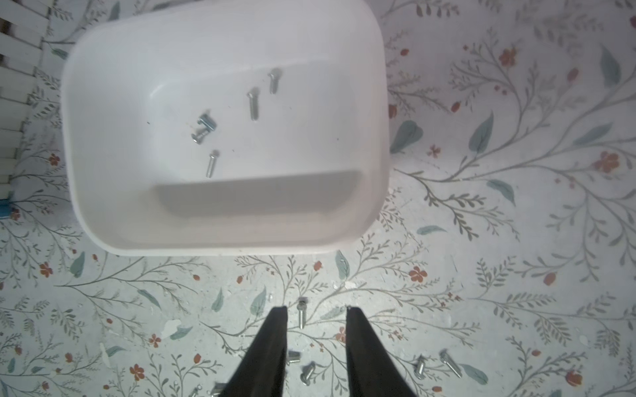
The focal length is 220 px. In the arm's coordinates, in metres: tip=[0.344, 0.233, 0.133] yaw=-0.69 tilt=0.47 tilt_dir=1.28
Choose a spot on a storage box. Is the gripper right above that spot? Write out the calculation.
Storage box: pixel (103, 155)
Going straight down, the gripper lands at: (340, 248)
Gap right in the image ≈ -0.206 m
Gap up in the image ≈ 0.078 m
Image right, in the arm's axes = (cos(yaw), sin(yaw)) = (cos(-0.69), sin(-0.69)) = (0.771, -0.637)
Image up, in the arm's axes = (-sin(yaw), cos(yaw)) = (0.637, 0.771)
Move = gap right × image right + gap up × image up = -0.206 × (0.771, -0.637) + 0.078 × (0.637, 0.771) = (-0.109, 0.191) m
Target = tip + move = (0.344, 0.233) + (-0.109, 0.191) = (0.235, 0.424) m
Length of the move = √((-0.109)² + 0.191²) = 0.220 m
Lined up (within 0.02 m)? 0.220 ≥ 0.02, so no
